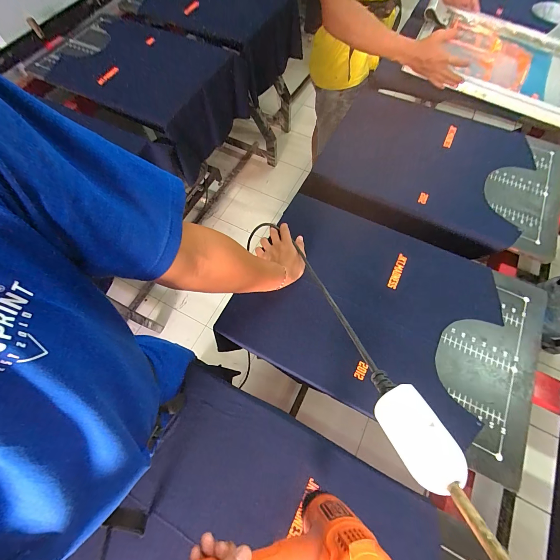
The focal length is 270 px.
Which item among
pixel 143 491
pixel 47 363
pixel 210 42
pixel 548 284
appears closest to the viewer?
pixel 47 363

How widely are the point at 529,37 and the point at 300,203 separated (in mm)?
1068

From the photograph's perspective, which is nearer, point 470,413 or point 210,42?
point 470,413

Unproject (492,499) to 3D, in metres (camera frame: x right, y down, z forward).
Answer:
(0.815, 0.840, 1.017)

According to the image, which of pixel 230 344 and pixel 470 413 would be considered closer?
pixel 470 413

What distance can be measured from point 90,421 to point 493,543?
0.288 meters

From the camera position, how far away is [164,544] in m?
0.415

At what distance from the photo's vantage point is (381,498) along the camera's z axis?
43.9 cm

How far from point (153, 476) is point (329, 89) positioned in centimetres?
129.1

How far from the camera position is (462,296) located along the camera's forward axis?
0.567 metres

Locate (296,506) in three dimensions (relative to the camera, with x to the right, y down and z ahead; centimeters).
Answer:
(2.8, 37.7, 44.2)

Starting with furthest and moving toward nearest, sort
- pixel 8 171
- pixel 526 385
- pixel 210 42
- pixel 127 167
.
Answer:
pixel 210 42
pixel 526 385
pixel 127 167
pixel 8 171

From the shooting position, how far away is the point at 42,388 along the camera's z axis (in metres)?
0.188

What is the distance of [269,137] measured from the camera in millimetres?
1849

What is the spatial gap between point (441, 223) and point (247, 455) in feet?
2.208

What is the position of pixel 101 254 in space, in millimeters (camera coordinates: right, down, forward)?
(-151, -22, 225)

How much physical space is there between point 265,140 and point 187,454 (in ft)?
6.296

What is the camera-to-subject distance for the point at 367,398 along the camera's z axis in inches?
19.23

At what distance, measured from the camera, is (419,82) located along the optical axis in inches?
33.32

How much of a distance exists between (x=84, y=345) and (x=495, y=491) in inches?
58.41

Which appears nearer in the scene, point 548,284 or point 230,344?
point 230,344

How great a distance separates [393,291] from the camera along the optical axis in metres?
0.578

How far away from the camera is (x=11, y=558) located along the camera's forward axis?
25.5 cm
